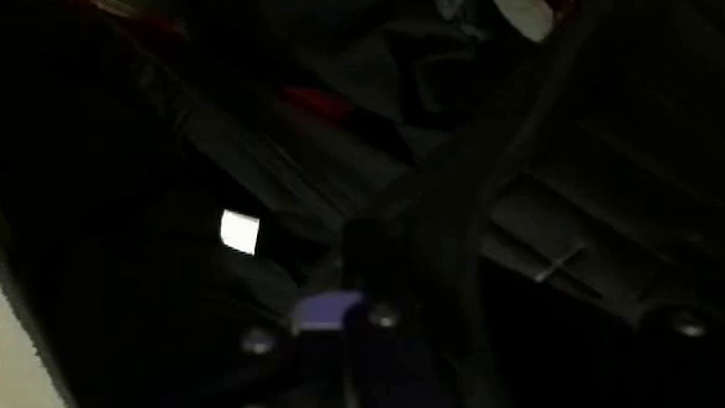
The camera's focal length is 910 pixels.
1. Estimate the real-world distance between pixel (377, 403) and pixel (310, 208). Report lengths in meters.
Approximately 0.646 meters.
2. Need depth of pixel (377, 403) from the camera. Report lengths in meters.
Approximately 0.102 meters.
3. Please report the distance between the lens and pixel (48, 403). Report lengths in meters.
Approximately 0.289 meters.
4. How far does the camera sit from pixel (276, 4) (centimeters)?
Approximately 76.9 centimeters.
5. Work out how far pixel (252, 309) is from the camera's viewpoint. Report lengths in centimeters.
Approximately 81.1 centimeters.
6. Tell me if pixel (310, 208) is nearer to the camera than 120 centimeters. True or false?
True.
